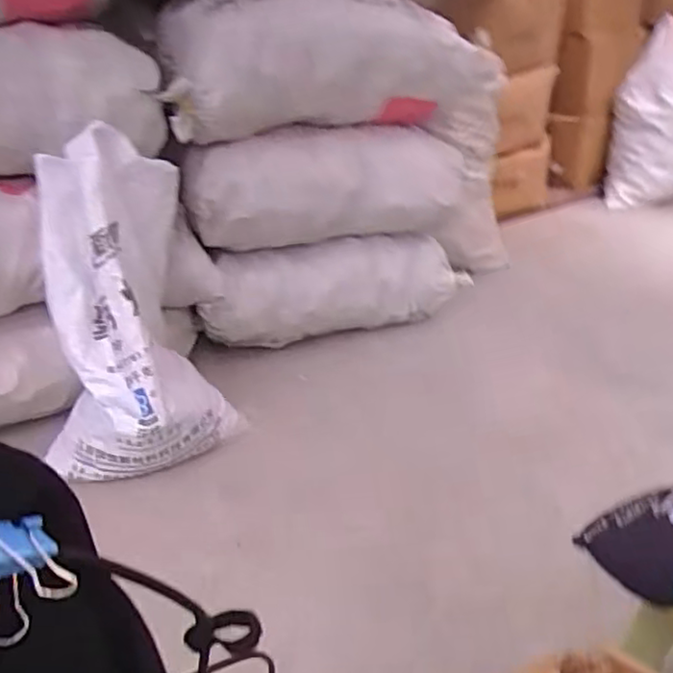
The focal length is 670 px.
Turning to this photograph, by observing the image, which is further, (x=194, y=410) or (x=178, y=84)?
(x=178, y=84)

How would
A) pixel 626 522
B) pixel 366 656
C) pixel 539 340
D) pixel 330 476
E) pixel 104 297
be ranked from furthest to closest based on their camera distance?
pixel 539 340 → pixel 330 476 → pixel 104 297 → pixel 366 656 → pixel 626 522

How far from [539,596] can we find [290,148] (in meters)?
1.420

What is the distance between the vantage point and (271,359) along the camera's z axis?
224.9 cm

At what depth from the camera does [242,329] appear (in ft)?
6.658

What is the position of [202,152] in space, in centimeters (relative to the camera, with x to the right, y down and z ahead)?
(-38.7, -53.2, 194.0)

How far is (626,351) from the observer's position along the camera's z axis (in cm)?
231.8

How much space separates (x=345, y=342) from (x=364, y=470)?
0.615 m

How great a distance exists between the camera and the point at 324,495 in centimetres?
172.3

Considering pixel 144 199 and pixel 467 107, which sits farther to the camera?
pixel 467 107

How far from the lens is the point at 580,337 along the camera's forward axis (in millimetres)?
2373

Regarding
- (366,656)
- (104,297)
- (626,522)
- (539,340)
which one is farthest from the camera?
(539,340)

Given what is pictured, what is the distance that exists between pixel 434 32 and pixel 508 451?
1382 millimetres

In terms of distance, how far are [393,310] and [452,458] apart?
0.655m

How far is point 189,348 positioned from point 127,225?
1.838 ft

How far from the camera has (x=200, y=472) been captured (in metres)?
1.694

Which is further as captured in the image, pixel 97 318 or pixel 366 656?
pixel 97 318

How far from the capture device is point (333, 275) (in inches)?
89.33

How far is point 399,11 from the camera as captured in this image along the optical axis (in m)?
2.212

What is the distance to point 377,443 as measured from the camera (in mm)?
1928

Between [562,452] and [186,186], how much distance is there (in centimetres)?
126.1

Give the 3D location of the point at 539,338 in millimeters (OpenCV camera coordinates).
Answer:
(710, 8, 2346)

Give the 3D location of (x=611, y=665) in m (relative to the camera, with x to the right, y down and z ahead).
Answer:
(0.316, 0.377, 0.769)
